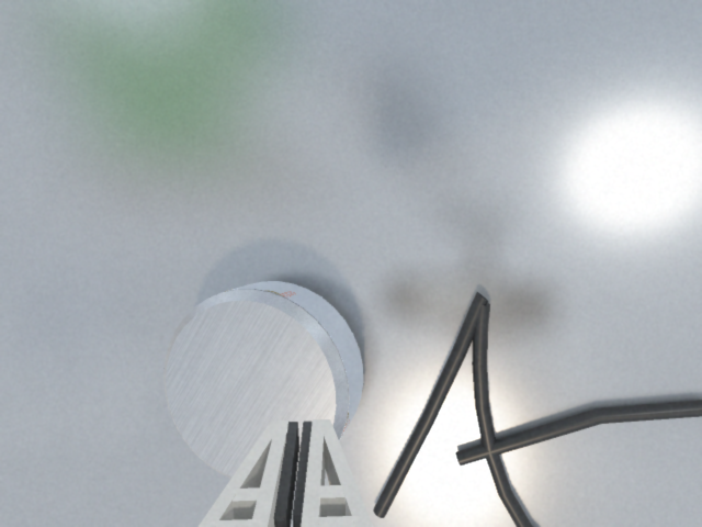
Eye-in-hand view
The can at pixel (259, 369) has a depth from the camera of one hundred eighty-nine millimetres.
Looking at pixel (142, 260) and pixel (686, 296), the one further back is pixel (142, 260).
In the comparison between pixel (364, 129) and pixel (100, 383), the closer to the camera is pixel (364, 129).
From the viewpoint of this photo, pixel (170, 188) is two hundred thirty-two millimetres away.
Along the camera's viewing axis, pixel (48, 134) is two hundred forty-seven millimetres out.
